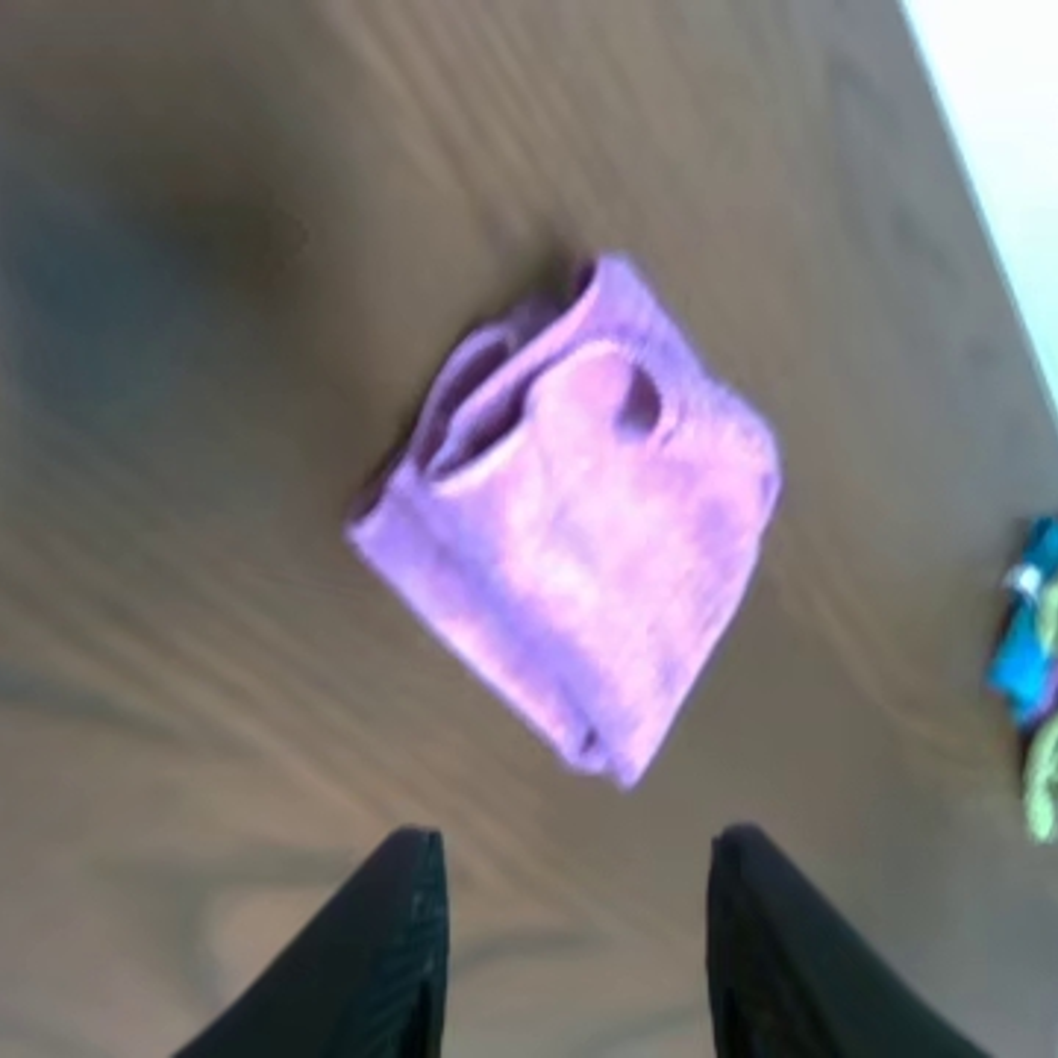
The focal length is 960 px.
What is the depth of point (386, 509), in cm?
26.7
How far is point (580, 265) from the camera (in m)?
0.346
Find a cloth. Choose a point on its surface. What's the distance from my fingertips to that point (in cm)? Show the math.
Where the fingertips would meet: pixel (552, 869), depth ≈ 9.5 cm
Cloth: pixel (562, 518), depth ≈ 28.5 cm
Ahead = object depth − fingertip depth = 28.5 − 9.5 = 19.0 cm
Right of the fingertips ≈ 0.1 cm
Down from the fingertips ≈ -3.8 cm
Total distance = √(ahead² + right² + down²) = √(19.0² + 0.1² + (-3.8)²) = 19.4 cm
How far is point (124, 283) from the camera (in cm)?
22.7
